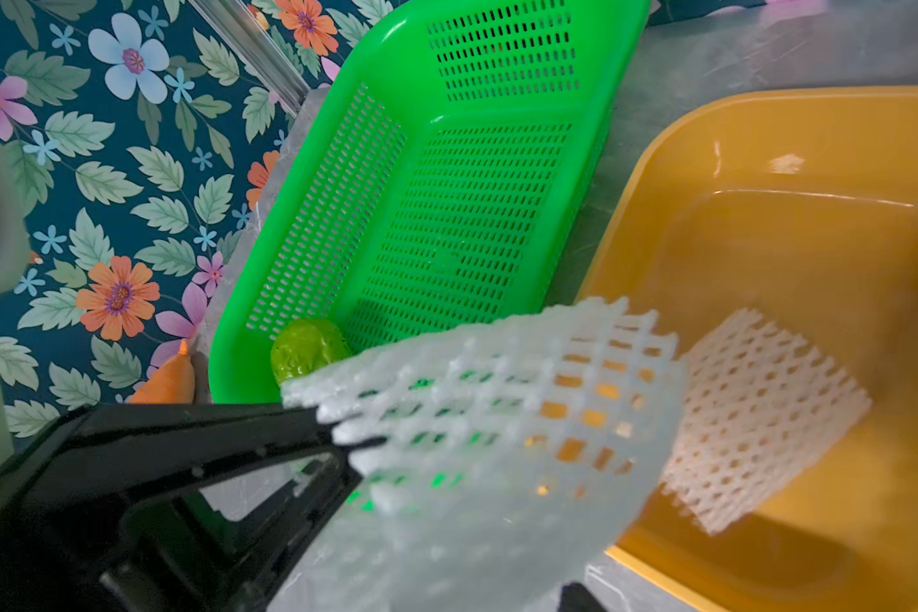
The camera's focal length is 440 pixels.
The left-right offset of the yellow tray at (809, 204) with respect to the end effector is 9.5in to the right.
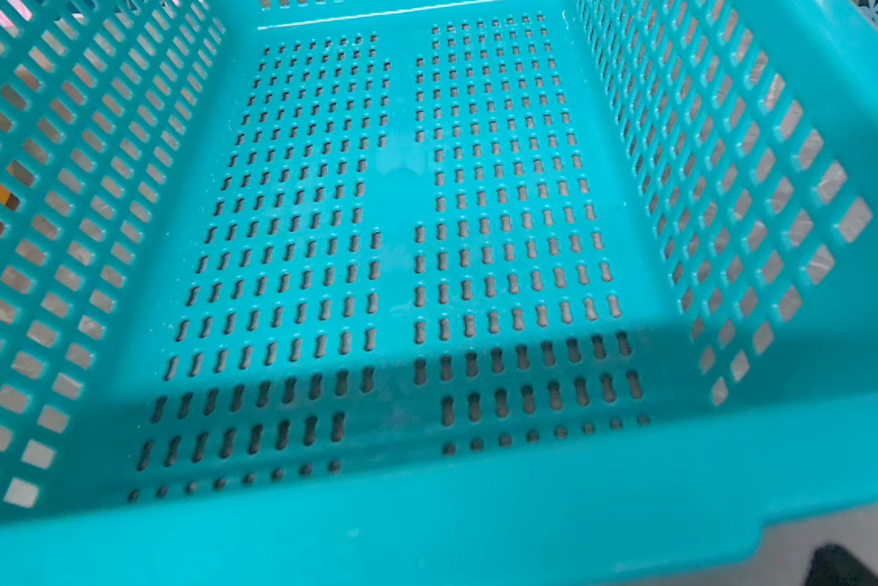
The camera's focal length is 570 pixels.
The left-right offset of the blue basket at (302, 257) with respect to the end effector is 3.3in to the left.
